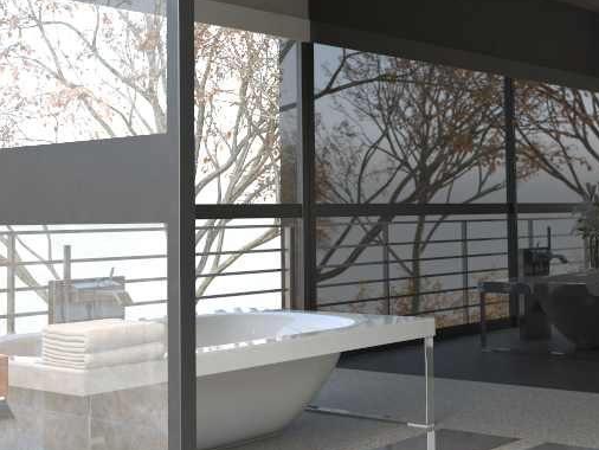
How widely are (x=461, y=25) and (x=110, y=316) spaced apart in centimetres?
485

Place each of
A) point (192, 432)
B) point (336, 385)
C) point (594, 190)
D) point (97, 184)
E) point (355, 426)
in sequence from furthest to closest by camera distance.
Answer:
point (336, 385)
point (594, 190)
point (355, 426)
point (97, 184)
point (192, 432)

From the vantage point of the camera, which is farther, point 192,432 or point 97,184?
point 97,184

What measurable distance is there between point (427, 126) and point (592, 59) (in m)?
1.19

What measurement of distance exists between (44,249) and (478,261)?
3.66 metres

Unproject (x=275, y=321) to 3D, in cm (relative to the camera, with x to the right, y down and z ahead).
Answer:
(-12, 49, 545)

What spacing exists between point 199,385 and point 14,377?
1907 millimetres

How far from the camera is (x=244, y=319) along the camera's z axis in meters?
5.51

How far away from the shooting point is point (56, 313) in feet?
6.64

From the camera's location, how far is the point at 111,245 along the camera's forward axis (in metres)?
2.74

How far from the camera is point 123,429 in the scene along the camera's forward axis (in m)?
2.11

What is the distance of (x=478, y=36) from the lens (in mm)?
6166

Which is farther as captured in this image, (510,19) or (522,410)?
(510,19)

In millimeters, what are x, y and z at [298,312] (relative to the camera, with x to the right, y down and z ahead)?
(2, 446, 5490)

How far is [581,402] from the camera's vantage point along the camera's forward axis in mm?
5446

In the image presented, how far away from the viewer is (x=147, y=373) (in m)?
2.31

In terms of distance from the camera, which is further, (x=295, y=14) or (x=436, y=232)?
(x=295, y=14)

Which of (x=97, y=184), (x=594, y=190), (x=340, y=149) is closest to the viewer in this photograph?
(x=97, y=184)

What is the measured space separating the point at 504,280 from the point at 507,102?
1040mm

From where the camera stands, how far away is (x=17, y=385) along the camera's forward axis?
2407mm

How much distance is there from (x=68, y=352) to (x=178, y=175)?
4.99 ft

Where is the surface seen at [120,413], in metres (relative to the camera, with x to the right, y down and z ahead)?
(-0.37, 0.39, 2.29)

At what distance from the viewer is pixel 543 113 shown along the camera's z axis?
5869 mm
